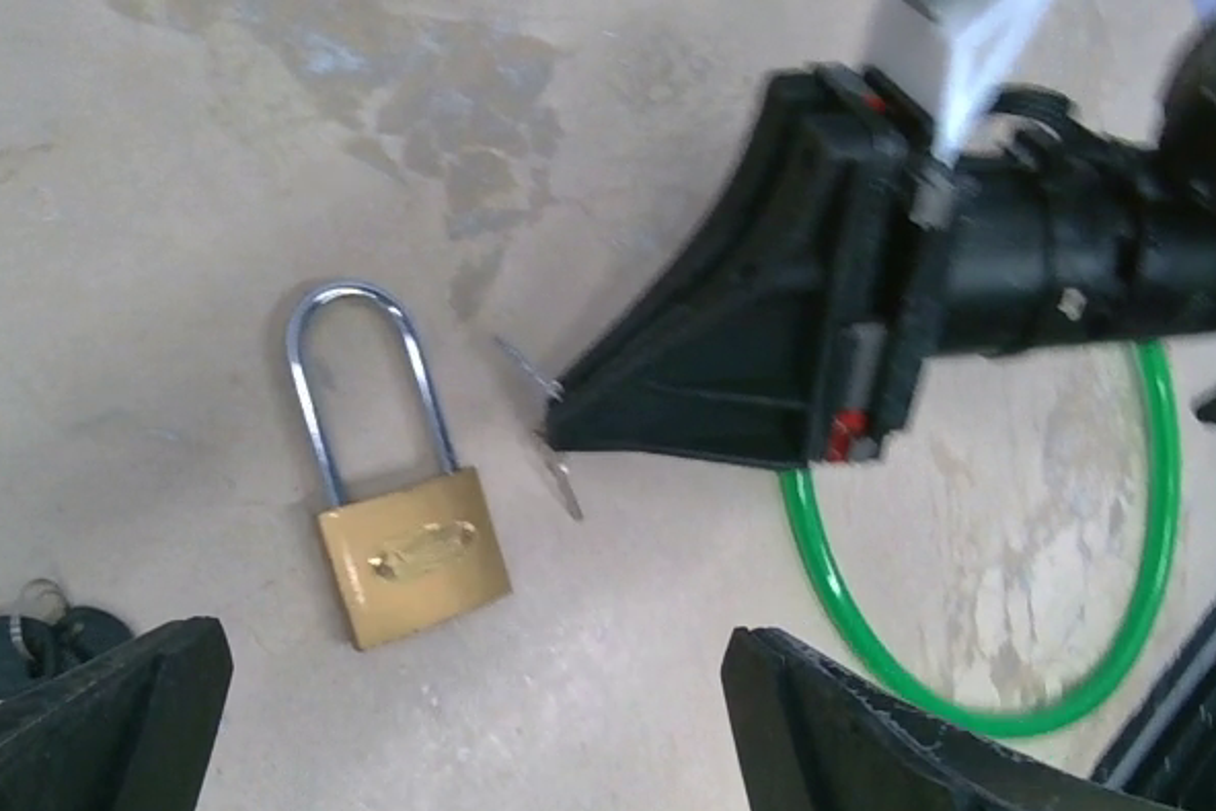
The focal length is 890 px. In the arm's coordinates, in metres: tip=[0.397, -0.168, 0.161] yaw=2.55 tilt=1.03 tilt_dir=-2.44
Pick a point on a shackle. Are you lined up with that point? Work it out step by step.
Shackle: at (346, 288)
Where the gripper would land if it went straight down: (297, 628)
Error right in the image ~ 0.010 m
Error up in the image ~ 0.111 m
Image right, in the arm's axes = (cos(yaw), sin(yaw)) = (cos(2.55), sin(2.55)) = (-0.830, 0.558)
Image up, in the arm's axes = (-sin(yaw), cos(yaw)) = (-0.558, -0.830)
Move = error right * image right + error up * image up = 0.010 * (-0.830, 0.558) + 0.111 * (-0.558, -0.830) = (-0.070, -0.087) m
Goal = tip + move = (0.397, -0.168) + (-0.070, -0.087) = (0.327, -0.255) m
Length of the move = sqrt((-0.070)**2 + (-0.087)**2) = 0.112 m
Lined up (within 0.02 m)? 0.112 >= 0.02, so no
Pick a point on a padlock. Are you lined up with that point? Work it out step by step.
Padlock: at (413, 549)
Where the gripper would land if it went straight down: (297, 628)
Error right in the image ~ 0.032 m
Error up in the image ~ 0.025 m
Image right, in the arm's axes = (cos(yaw), sin(yaw)) = (cos(2.55), sin(2.55)) = (-0.830, 0.558)
Image up, in the arm's axes = (-sin(yaw), cos(yaw)) = (-0.558, -0.830)
Move = error right * image right + error up * image up = 0.032 * (-0.830, 0.558) + 0.025 * (-0.558, -0.830) = (-0.041, -0.003) m
Goal = tip + move = (0.397, -0.168) + (-0.041, -0.003) = (0.356, -0.171) m
Length of the move = sqrt((-0.041)**2 + (-0.003)**2) = 0.041 m
Lined up (within 0.02 m)? 0.041 >= 0.02, so no
